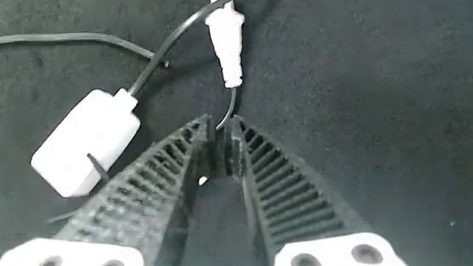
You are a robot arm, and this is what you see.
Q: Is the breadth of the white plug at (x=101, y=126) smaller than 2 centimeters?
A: no
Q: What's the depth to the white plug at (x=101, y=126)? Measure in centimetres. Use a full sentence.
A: From the lens, the white plug at (x=101, y=126) is about 19.1 centimeters away.
